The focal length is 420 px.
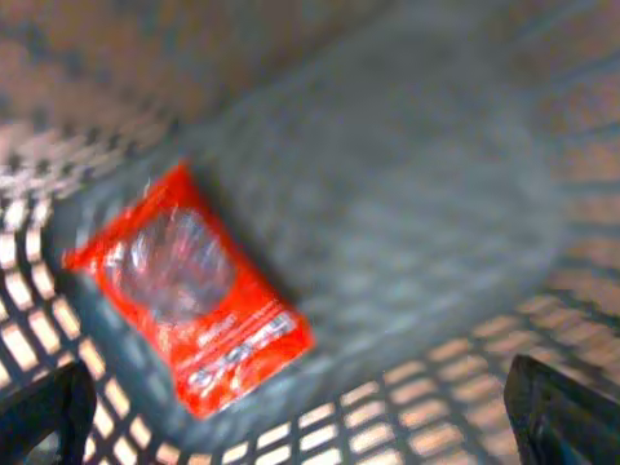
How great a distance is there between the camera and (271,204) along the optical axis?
30.8 cm

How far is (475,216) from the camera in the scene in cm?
30.7

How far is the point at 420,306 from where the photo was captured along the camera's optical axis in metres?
0.319

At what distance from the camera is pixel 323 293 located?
31.8 centimetres

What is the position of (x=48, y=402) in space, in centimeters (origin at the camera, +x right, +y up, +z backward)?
(-4.9, -3.2, -7.8)

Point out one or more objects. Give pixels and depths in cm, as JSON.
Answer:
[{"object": "red packet", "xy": [189, 306], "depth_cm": 30.5}, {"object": "grey basket", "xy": [444, 194], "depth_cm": 30.5}]

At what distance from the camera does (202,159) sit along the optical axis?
0.302 meters

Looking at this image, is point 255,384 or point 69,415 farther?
point 255,384

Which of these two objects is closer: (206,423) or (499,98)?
(499,98)

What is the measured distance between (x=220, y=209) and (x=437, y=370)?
7.49 inches

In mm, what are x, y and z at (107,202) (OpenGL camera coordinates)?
(-148, 22, -304)

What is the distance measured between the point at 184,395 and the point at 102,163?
17.8 centimetres

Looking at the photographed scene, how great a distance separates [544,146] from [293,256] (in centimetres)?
19.3

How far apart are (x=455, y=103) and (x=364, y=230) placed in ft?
0.356

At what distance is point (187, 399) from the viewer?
0.314 meters

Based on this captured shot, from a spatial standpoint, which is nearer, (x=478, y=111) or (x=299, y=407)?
(x=478, y=111)

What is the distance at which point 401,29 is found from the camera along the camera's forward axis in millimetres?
282

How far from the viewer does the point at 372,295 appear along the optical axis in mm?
318
